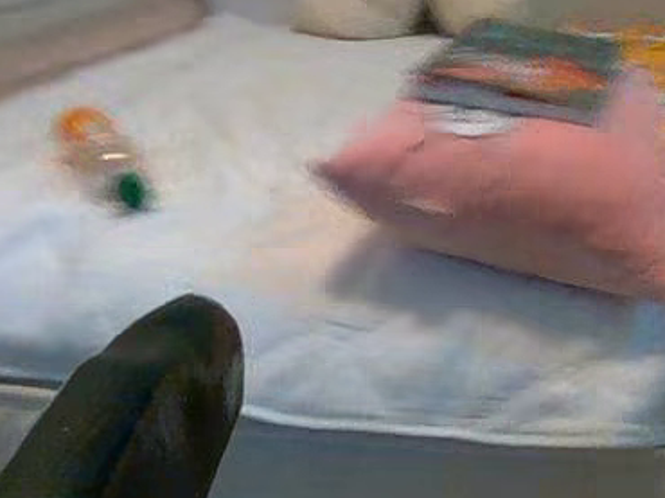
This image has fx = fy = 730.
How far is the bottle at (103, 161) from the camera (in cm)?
66.8
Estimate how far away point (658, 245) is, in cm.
48.6
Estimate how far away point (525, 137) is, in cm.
50.5
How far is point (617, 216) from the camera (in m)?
0.48
